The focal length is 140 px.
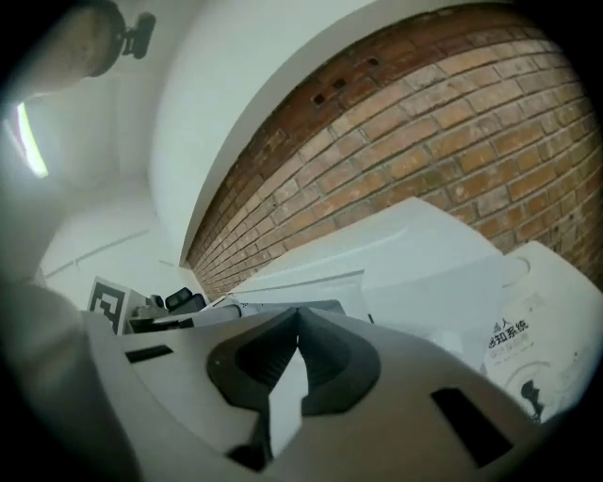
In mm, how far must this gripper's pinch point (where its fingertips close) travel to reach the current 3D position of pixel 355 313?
83

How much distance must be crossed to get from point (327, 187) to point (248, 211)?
0.39m

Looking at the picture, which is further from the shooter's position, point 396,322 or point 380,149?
point 380,149

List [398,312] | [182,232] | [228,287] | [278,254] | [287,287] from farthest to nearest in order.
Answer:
[228,287], [182,232], [278,254], [287,287], [398,312]

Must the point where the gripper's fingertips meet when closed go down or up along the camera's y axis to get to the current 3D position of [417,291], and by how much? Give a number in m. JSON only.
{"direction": "up", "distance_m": 0.021}

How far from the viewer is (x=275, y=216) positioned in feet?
1.83

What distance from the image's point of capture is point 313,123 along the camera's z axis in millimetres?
356

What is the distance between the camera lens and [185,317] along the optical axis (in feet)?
0.39

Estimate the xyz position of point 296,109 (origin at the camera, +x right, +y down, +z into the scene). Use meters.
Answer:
(-0.016, -0.413, 0.360)

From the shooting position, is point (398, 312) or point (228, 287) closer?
point (398, 312)

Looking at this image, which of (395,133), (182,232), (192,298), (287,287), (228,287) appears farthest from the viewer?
(192,298)

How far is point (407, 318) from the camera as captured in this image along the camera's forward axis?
0.08m

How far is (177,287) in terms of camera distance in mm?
1573

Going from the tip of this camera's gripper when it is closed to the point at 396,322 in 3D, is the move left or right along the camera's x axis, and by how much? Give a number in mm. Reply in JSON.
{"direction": "right", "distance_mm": 76}

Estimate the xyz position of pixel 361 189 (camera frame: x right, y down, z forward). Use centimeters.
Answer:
(16.4, -13.7, 36.1)

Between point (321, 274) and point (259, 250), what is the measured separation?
1.879 feet

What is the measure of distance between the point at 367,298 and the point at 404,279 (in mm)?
29

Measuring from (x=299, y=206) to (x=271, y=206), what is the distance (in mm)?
128

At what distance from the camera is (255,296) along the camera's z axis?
0.25 meters

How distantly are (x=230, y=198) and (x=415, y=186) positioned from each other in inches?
29.73

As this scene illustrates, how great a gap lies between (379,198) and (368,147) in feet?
0.45

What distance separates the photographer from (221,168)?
1.640 feet

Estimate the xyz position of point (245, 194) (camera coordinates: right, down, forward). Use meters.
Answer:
(-0.253, -0.205, 0.605)

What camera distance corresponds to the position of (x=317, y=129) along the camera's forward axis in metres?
0.36

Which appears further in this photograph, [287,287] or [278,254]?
[278,254]

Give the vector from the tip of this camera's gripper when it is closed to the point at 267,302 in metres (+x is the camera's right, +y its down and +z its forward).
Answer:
(-0.054, 0.059, 0.130)

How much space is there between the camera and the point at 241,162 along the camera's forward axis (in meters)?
0.55
